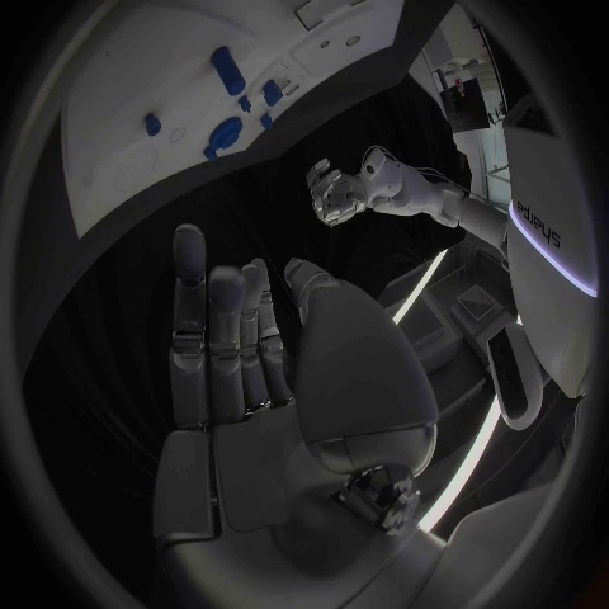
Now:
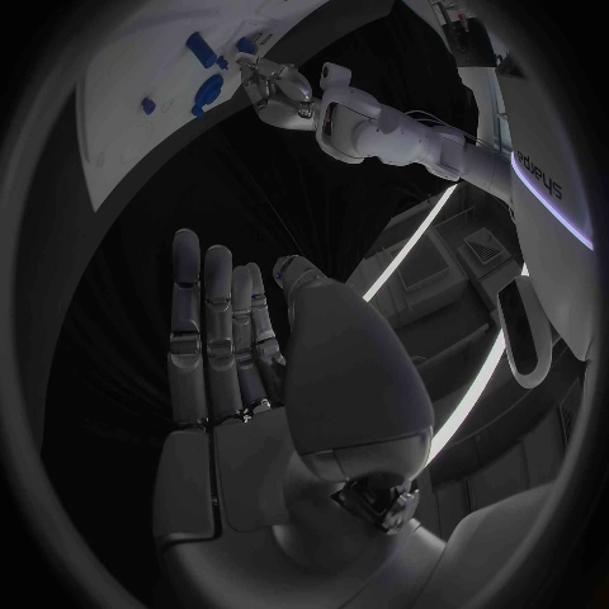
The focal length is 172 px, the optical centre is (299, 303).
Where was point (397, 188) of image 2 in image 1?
[394, 253]
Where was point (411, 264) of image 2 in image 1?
[406, 327]
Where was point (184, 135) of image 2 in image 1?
[196, 176]
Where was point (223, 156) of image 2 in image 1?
[231, 207]
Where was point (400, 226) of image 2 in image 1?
[397, 288]
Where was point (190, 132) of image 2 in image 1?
[202, 175]
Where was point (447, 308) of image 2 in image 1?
[443, 368]
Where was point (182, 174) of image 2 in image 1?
[188, 216]
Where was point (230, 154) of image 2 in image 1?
[238, 206]
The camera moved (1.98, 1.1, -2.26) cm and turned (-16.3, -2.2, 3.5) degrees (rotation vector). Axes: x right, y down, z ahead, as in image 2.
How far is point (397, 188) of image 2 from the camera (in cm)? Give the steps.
Same point in image 1: (394, 253)
Lens distortion: too large to triangulate
Depth by eye ≈ 97.1 cm
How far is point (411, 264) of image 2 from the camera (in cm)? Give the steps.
Same point in image 1: (406, 327)
Lens distortion: too large to triangulate
Depth by eye ≈ 208.0 cm
